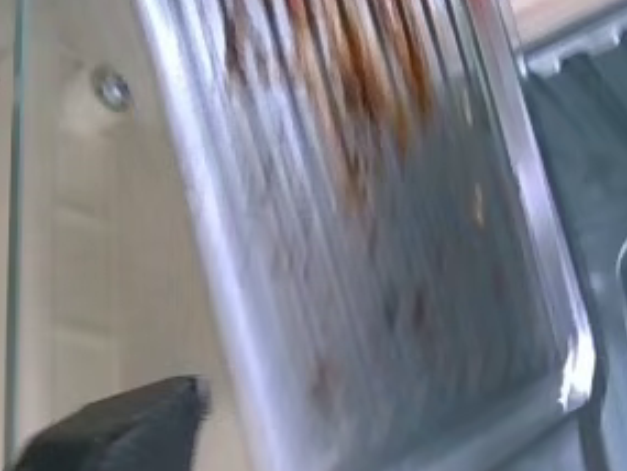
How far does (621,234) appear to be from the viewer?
434 mm

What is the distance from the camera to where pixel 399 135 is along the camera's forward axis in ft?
0.659

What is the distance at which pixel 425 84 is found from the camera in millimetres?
216

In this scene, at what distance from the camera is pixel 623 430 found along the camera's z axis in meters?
0.404

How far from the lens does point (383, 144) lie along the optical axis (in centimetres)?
19.5

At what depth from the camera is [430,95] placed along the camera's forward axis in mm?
216
